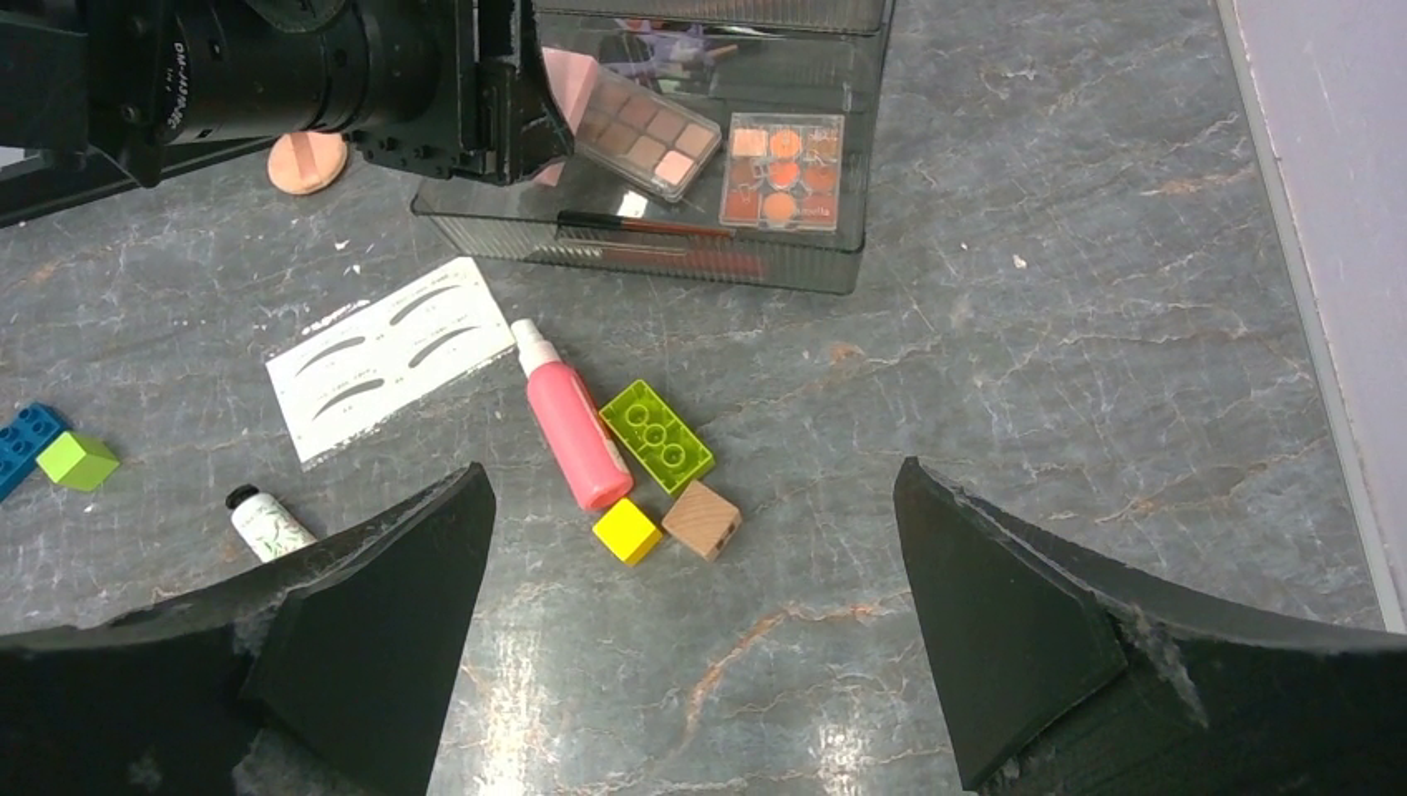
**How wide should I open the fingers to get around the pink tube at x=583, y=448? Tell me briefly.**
0.032 metres wide.

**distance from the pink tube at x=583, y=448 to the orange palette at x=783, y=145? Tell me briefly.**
0.205 metres

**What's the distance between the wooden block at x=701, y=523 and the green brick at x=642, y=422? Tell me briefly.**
0.070 metres

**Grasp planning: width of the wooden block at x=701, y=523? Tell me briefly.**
Something like 0.033 metres.

